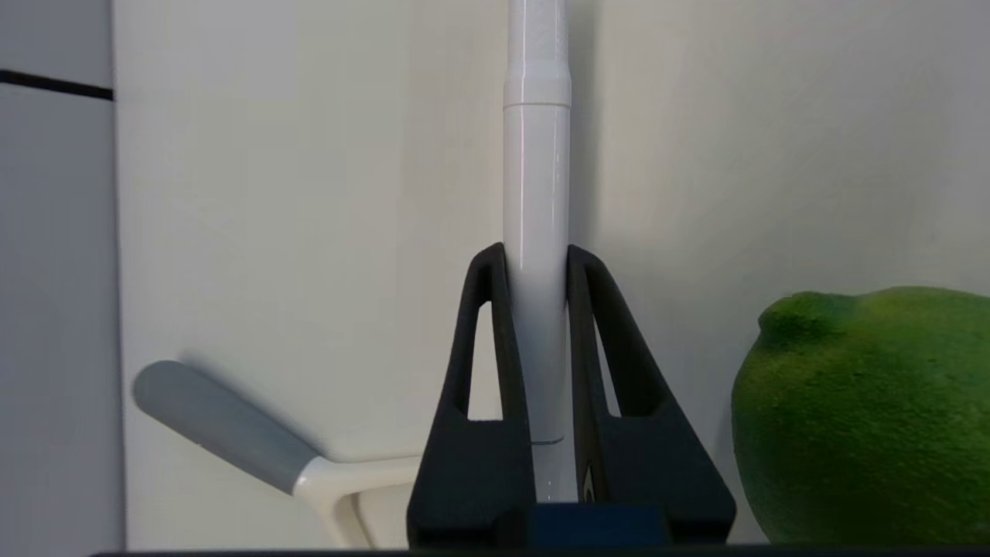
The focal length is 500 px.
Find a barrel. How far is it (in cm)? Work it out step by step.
Location: (537, 233)
Edge pixels: (505, 249), (566, 249)
Size in pixels = 566 - 505 = 61 px
True size ≈ 1.5 cm
Distance = focal length × true size / size in pixels = 500 × 1.5 / 61 = 12.3 cm
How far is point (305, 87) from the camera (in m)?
0.181
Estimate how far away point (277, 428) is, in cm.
20.0
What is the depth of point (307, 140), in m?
0.184
